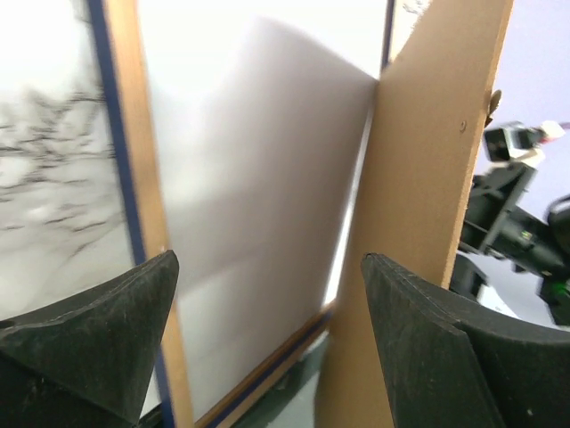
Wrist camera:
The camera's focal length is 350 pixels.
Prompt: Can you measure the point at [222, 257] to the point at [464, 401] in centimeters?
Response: About 22.7 cm.

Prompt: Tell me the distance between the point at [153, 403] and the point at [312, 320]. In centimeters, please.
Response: About 21.6 cm.

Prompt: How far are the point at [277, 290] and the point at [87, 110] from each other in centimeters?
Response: About 24.0 cm.

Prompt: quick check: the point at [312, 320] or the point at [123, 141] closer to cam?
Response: The point at [123, 141].

